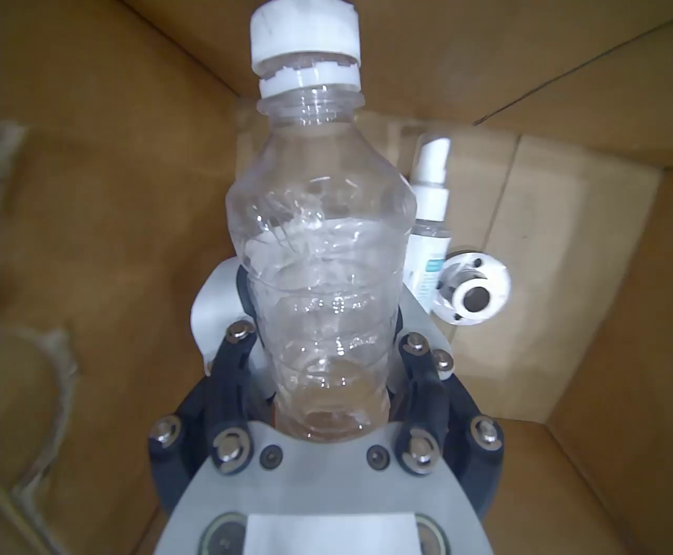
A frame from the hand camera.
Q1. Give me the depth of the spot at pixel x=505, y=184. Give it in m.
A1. 0.160 metres

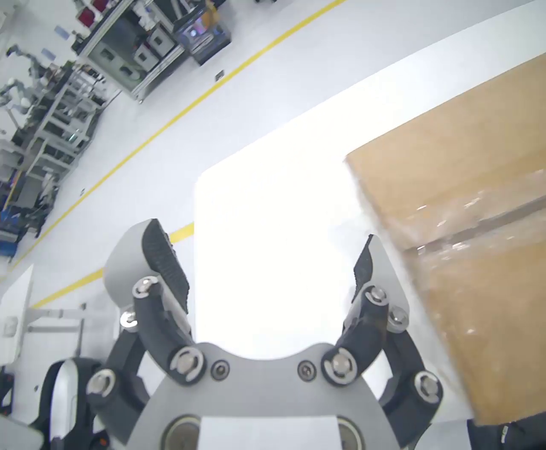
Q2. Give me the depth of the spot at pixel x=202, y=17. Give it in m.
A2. 1.930 metres

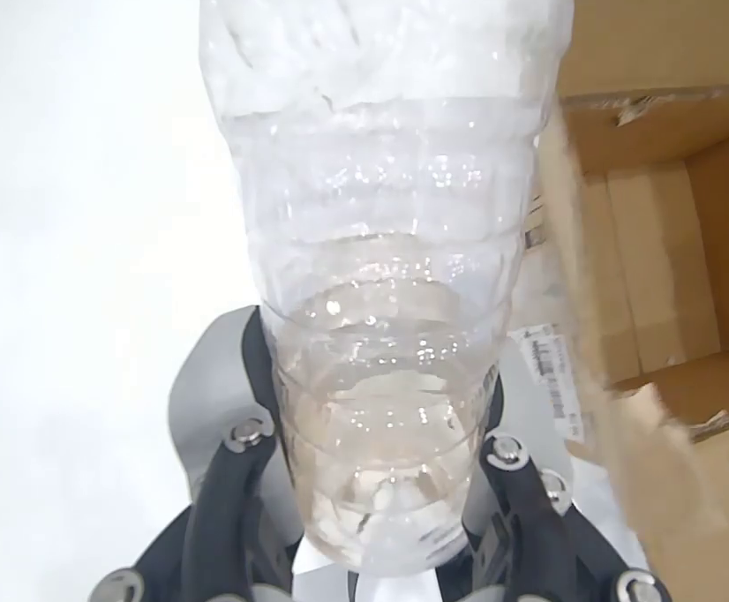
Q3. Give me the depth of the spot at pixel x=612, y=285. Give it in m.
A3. 0.438 metres

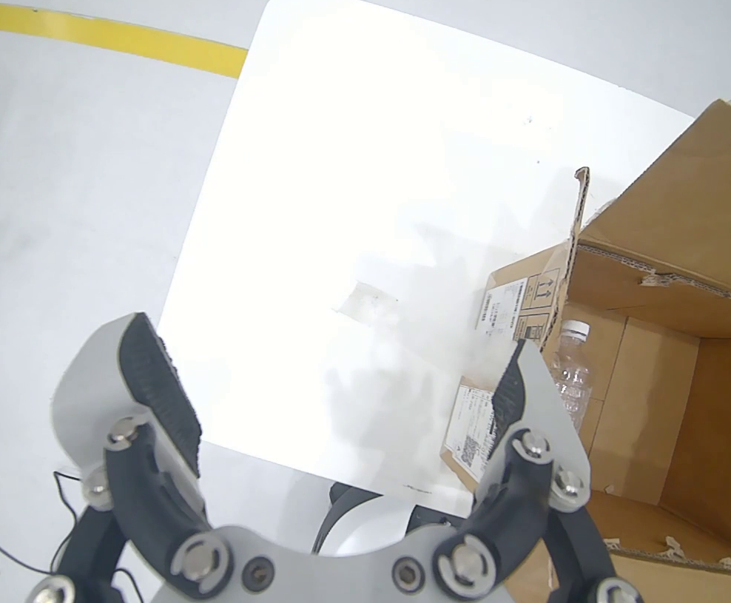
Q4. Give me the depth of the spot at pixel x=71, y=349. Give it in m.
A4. 0.956 metres

